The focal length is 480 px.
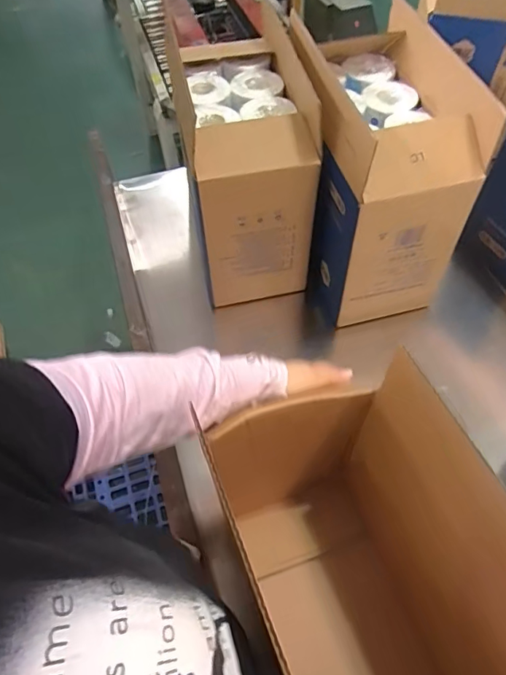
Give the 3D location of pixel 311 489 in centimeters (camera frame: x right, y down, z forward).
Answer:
(9.4, 24.2, 77.2)

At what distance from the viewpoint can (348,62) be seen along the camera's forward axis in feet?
3.12

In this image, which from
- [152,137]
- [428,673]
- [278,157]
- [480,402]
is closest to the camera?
[428,673]

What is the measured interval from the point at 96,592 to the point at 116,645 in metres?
0.03

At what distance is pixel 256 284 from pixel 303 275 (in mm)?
101

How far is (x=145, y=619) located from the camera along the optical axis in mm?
239

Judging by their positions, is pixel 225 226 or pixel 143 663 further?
pixel 225 226

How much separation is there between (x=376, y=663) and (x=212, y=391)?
472 mm

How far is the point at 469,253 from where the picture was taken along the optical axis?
109.0 centimetres

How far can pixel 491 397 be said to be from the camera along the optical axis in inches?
42.59

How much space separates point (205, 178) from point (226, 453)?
1.369ft

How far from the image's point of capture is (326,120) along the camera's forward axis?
0.72 meters

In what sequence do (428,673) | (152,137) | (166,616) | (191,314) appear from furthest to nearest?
(152,137) → (191,314) → (428,673) → (166,616)

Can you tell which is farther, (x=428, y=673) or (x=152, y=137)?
(x=152, y=137)

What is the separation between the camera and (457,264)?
1.12 metres

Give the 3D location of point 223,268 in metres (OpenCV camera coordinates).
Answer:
(-0.057, -0.135, 0.932)

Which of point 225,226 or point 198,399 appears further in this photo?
point 225,226

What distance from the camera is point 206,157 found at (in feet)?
2.47

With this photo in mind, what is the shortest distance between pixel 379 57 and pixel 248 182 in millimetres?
417

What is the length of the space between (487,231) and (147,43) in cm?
179.1

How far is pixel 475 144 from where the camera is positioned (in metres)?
0.71

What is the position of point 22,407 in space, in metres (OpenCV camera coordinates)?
(-0.130, 0.039, 0.274)

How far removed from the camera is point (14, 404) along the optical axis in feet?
0.88
